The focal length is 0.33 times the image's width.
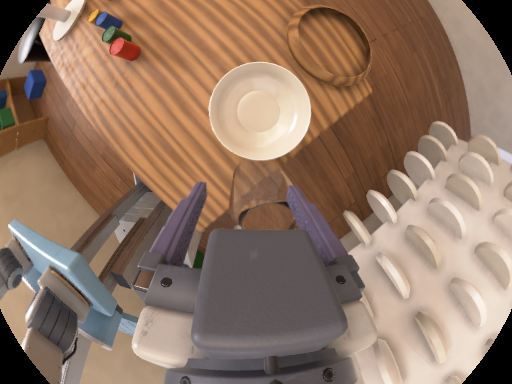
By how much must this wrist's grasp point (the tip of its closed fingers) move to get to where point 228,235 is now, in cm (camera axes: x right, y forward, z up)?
(0.1, -12.2, -1.3)

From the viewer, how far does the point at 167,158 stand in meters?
0.490

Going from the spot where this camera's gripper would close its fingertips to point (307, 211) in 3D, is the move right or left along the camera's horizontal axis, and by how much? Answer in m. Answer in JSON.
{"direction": "right", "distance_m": 0.048}

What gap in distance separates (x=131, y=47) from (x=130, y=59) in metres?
0.052

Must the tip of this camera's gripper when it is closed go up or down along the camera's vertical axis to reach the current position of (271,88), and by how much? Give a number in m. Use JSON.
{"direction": "up", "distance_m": 0.288}

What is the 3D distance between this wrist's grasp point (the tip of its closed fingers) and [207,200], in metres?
0.428

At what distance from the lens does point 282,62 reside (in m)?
0.388

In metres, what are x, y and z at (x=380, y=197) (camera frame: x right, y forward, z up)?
(0.697, 0.772, -0.031)

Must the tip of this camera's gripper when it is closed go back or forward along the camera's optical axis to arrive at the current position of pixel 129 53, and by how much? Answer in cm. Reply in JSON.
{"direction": "forward", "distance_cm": 11.0}

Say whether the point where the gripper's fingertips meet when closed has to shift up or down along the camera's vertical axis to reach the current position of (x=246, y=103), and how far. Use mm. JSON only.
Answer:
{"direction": "up", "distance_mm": 249}

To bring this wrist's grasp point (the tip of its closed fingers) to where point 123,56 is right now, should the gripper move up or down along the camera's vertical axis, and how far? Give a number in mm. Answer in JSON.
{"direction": "up", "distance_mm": 398}

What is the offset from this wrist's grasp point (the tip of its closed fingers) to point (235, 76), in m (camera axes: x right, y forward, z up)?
(-0.044, 0.194, 0.295)

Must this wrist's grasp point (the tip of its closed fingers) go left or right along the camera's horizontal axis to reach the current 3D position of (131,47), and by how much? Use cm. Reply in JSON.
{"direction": "left", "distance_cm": 35.7}

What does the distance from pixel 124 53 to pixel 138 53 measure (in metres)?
0.065

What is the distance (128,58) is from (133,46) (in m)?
0.043

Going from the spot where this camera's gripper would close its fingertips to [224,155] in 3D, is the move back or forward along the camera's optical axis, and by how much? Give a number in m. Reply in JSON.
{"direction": "forward", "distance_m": 0.335}

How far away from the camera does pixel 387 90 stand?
1063 millimetres

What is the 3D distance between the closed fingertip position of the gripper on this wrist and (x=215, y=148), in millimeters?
366

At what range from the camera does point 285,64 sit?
1.283ft

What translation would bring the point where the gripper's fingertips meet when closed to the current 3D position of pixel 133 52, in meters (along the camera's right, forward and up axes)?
(-0.362, 0.121, 0.421)
